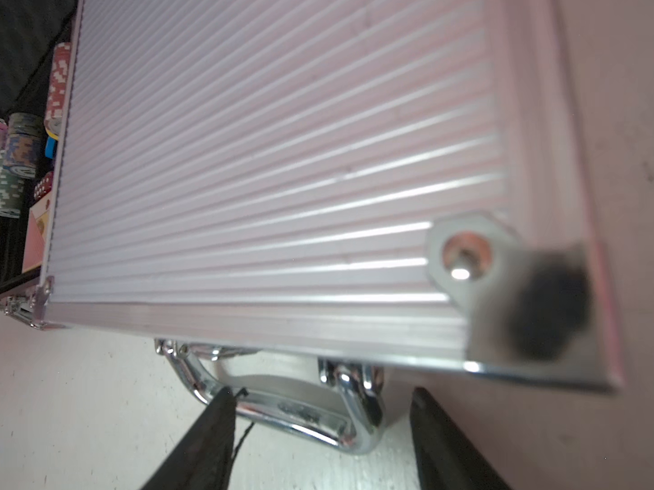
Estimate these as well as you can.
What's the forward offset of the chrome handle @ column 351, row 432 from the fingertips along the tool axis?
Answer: 0.8 cm
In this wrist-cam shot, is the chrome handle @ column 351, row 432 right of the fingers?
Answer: Yes
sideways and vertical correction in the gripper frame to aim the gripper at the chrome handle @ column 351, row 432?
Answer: Right by 1.0 cm, down by 2.6 cm
